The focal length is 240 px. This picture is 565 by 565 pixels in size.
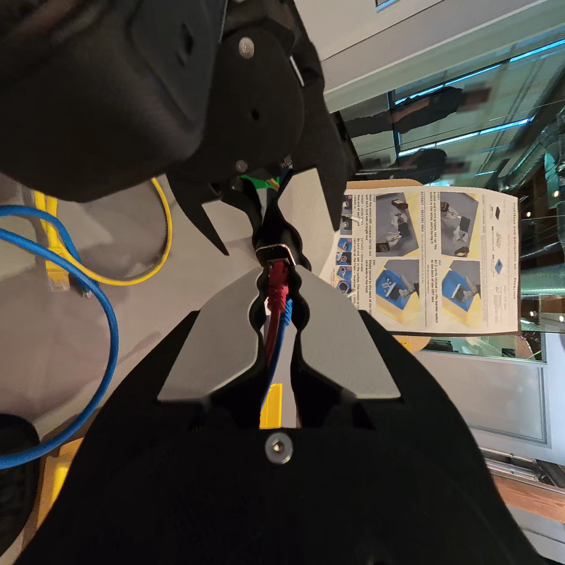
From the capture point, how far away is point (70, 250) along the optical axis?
0.781 ft

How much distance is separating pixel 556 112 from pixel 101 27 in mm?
5867

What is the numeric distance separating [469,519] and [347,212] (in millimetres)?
486

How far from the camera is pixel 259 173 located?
0.146 meters

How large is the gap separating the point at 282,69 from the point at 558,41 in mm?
4998

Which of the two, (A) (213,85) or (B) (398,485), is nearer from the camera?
(B) (398,485)

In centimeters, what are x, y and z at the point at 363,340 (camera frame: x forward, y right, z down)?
(8.1, 2.8, 2.0)

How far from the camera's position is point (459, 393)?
334.7 centimetres

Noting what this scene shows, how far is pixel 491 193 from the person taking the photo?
47.3 cm

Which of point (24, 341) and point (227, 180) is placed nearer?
point (227, 180)

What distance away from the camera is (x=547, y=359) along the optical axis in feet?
9.434

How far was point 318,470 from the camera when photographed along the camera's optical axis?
47 millimetres

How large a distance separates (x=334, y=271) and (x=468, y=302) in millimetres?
258

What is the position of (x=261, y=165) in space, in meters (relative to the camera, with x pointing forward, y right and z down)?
(0.116, -0.010, -0.058)

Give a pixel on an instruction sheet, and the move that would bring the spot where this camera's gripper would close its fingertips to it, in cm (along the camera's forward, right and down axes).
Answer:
(434,259), offset (30.9, 29.2, -3.6)

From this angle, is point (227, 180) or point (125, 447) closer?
point (125, 447)

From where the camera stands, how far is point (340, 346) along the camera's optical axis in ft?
0.260

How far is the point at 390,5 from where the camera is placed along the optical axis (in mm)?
2358
